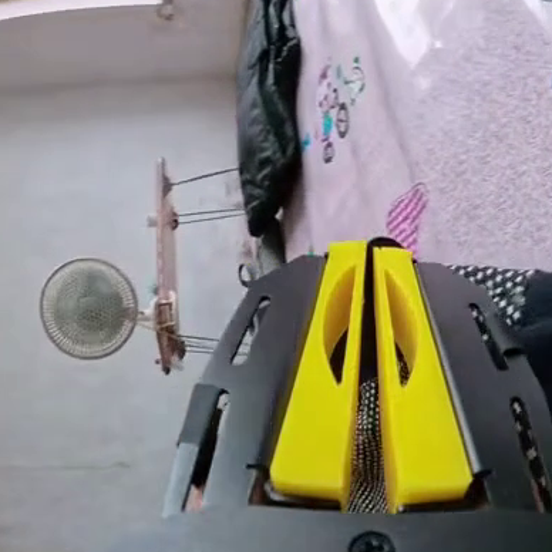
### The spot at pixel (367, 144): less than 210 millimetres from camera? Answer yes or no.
No.

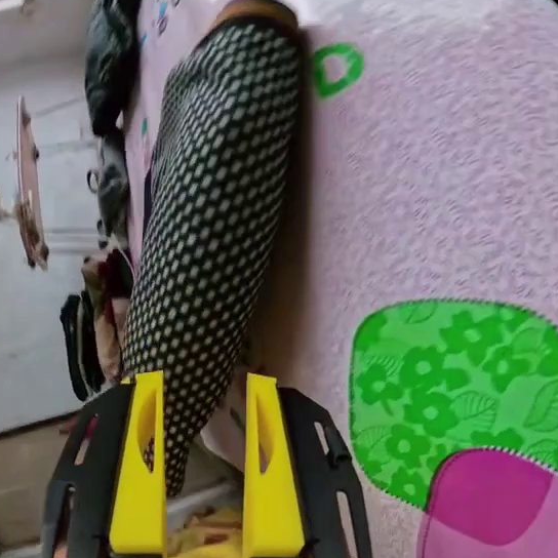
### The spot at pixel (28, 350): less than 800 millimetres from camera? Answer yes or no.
No.

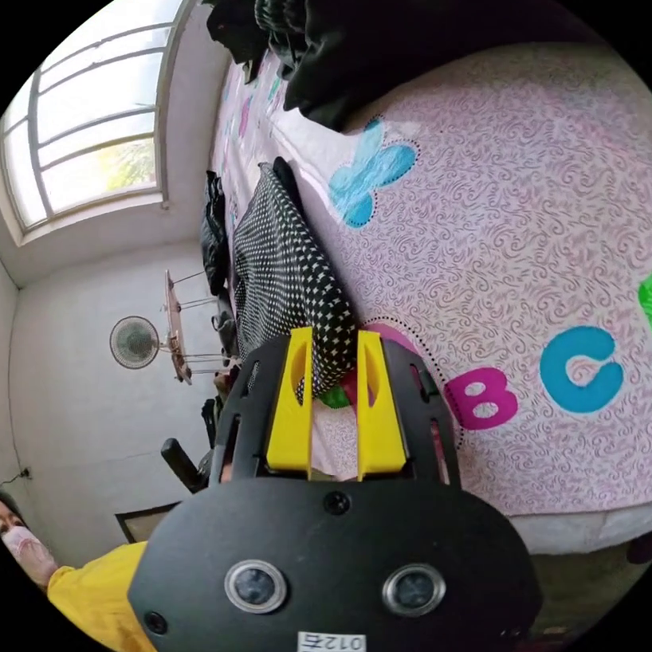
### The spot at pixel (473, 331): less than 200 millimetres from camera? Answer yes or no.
Yes.

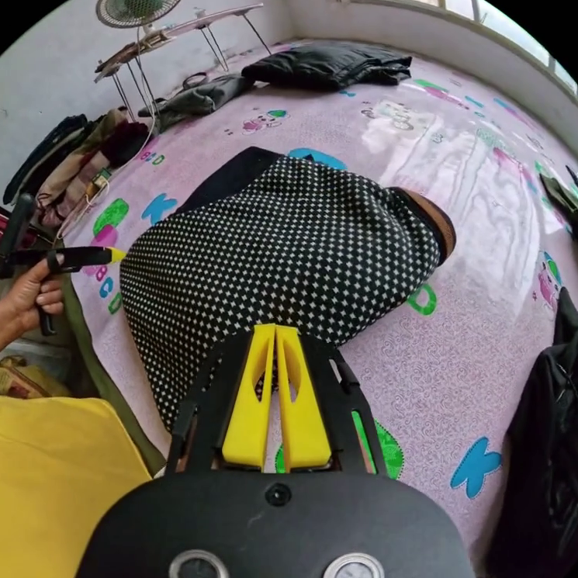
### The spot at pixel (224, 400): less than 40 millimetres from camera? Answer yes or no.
No.

